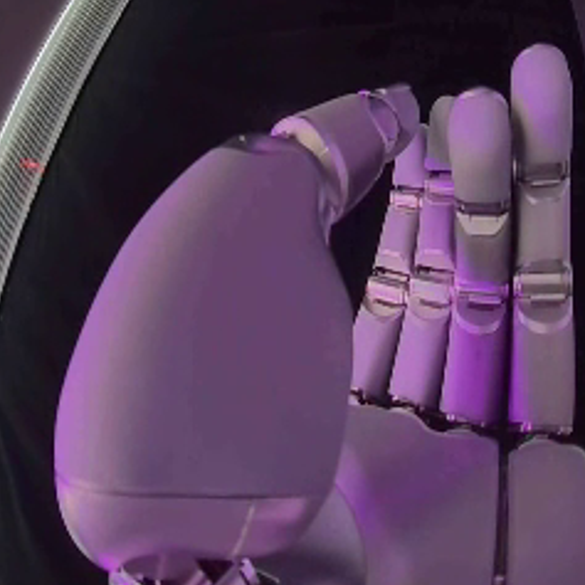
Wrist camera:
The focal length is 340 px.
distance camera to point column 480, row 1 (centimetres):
61.3
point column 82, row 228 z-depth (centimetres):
96.7
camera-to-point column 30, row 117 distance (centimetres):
101.9
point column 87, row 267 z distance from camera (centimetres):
93.1
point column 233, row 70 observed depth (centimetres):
84.0
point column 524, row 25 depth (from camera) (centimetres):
56.7
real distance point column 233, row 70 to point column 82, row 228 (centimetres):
63.4
